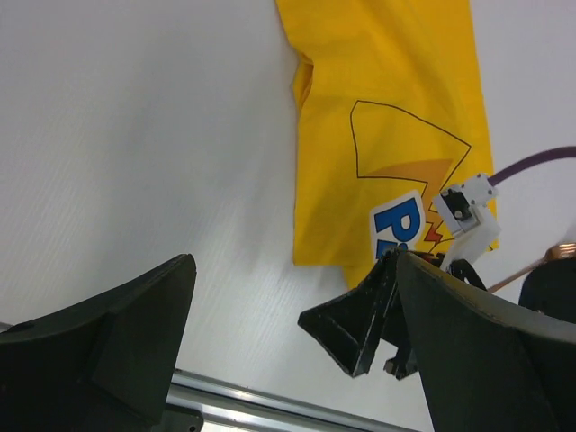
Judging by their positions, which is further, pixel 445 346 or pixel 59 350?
pixel 445 346

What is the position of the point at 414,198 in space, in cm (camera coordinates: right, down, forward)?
(15.0, -2.2, 43.2)

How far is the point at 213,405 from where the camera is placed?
37.9 cm

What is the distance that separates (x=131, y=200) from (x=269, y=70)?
18.6 centimetres

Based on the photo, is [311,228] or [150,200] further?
[311,228]

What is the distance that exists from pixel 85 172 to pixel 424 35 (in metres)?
0.39

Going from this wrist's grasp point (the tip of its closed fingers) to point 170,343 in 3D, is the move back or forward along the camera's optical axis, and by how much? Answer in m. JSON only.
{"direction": "back", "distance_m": 0.028}

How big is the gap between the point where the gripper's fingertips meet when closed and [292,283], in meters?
0.25

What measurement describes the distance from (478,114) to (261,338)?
1.276ft

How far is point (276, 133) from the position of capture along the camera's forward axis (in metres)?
0.37

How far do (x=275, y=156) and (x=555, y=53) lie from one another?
0.43m

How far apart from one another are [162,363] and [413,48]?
42.4cm

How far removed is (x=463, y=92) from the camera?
43.9 cm

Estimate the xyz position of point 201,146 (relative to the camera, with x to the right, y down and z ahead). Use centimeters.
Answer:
(-8.9, -6.9, 34.2)

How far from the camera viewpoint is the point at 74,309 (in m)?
0.09

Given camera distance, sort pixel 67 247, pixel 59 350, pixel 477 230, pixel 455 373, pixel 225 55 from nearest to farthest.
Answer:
pixel 59 350
pixel 455 373
pixel 477 230
pixel 67 247
pixel 225 55

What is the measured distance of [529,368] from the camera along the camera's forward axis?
2.52 inches

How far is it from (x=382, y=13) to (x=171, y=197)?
30.4 cm

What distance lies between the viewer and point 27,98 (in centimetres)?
29.1

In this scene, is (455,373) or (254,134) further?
(254,134)

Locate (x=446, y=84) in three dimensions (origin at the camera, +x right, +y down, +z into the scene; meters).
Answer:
(0.190, -0.163, 0.429)

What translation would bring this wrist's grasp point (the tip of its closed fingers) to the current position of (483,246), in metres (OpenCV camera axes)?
(0.146, 0.004, 0.120)

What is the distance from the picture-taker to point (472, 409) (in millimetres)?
85

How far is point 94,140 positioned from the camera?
311 millimetres

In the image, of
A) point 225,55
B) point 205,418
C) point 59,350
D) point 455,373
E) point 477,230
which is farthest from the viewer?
point 205,418

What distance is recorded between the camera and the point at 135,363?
95 mm

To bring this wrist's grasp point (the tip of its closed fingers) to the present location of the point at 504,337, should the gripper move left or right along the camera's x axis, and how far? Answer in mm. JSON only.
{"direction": "right", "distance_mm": 43}
